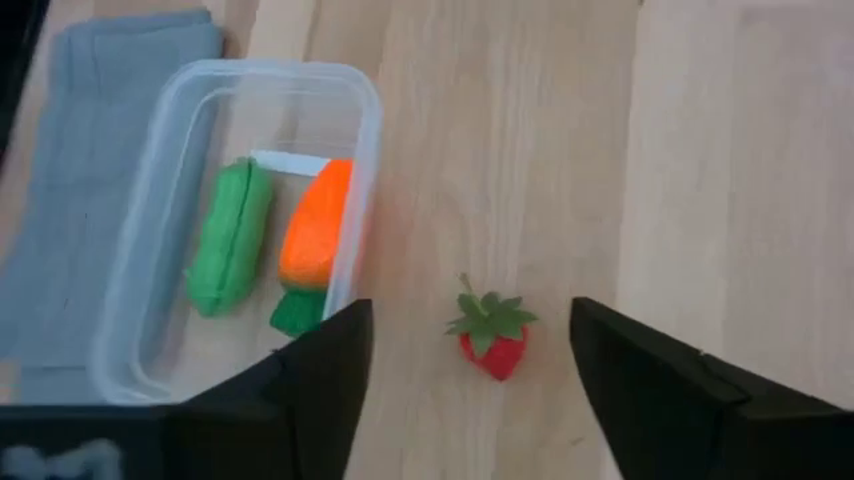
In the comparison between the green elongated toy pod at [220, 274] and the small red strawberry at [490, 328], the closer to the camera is the small red strawberry.
